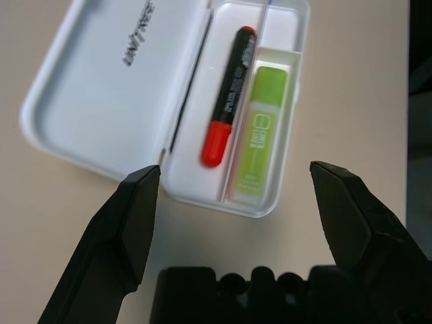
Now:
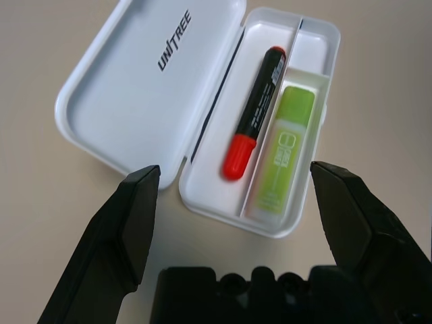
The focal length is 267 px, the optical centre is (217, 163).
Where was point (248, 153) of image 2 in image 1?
[225, 139]
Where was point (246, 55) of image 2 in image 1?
[217, 37]
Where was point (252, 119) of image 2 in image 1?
[225, 104]
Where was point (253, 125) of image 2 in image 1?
[227, 111]
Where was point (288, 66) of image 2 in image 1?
[260, 45]
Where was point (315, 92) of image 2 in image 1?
[288, 70]
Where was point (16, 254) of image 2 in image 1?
[13, 258]
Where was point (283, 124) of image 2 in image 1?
[257, 106]
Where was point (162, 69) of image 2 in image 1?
[129, 64]
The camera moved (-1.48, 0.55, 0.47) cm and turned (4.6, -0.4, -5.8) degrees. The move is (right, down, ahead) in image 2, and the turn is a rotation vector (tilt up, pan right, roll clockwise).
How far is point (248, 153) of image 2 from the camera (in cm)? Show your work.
Same point in image 1: (225, 139)
Lens distortion: small
Without the rotation = (225, 139) rotated by (-4.6, 0.4, 5.8) degrees = (228, 161)
Parallax in x = 228 − 248 = -20 px
Pixels from centre = 228 − 217 = 11 px
Depth = (focal length × move right − pixels from centre × move ahead) ÷ parallax = (267 × (-1.48) − 11 × 0.47) ÷ (-20) = (-395.16 − 5.17) ÷ (-20) = -400.33 ÷ (-20) = 20.0 cm
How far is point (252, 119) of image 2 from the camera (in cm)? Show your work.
Same point in image 1: (225, 104)
Lens distortion: small
Without the rotation = (225, 104) rotated by (-4.6, 0.4, 5.8) degrees = (232, 127)
Parallax in x = 232 − 252 = -20 px
Pixels from centre = 232 − 217 = 15 px
Depth = (focal length × move right − pixels from centre × move ahead) ÷ parallax = (267 × (-1.48) − 15 × 0.47) ÷ (-20) = (-395.16 − 7.05) ÷ (-20) = -402.21 ÷ (-20) = 20.1 cm
